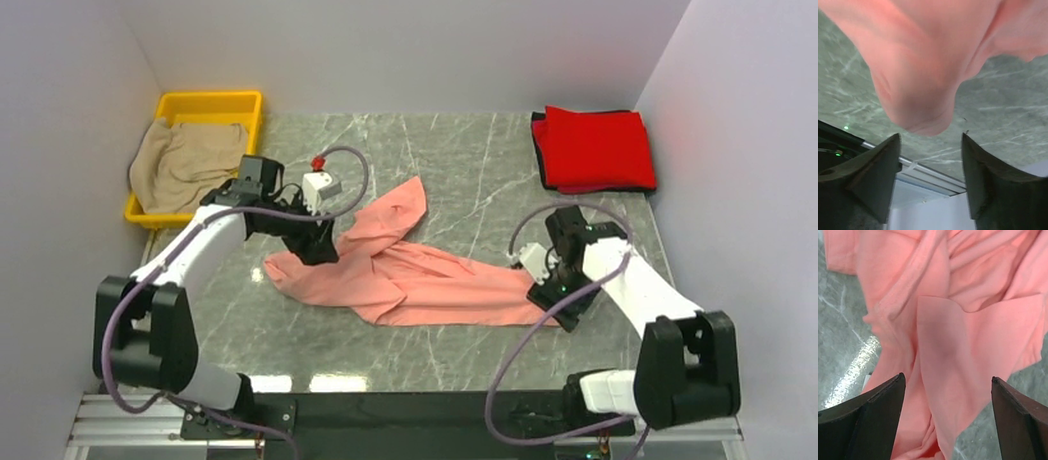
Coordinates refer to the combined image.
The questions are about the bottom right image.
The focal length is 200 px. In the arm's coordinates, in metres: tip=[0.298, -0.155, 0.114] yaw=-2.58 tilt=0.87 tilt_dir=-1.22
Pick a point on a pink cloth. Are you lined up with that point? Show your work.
Pink cloth: pixel (962, 334)
Where the gripper would land, going straight down: (930, 367)
Gap right in the picture: about 0.033 m
Gap up in the picture: about 0.039 m
Picture right, in the arm's axes = (cos(yaw), sin(yaw)) = (cos(-2.58), sin(-2.58)) = (-0.846, -0.533)
Picture up, in the arm's axes = (-sin(yaw), cos(yaw)) = (0.533, -0.846)
Move = gap right * picture right + gap up * picture up = 0.033 * (-0.846, -0.533) + 0.039 * (0.533, -0.846) = (-0.007, -0.051) m
Goal = tip + move = (0.298, -0.155) + (-0.007, -0.051) = (0.291, -0.206) m
Length of the move = sqrt((-0.007)^2 + (-0.051)^2) = 0.051 m
Lined up (within 0.02 m)? 0.051 >= 0.02, so no
